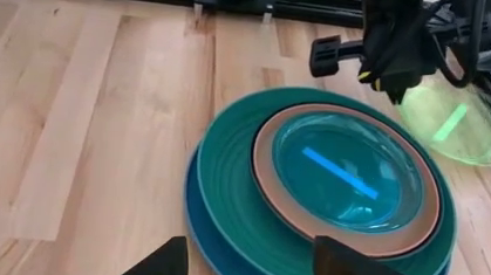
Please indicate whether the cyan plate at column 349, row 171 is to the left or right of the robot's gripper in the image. right
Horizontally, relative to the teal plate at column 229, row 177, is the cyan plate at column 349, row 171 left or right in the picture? right
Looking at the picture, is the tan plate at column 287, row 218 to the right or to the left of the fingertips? right
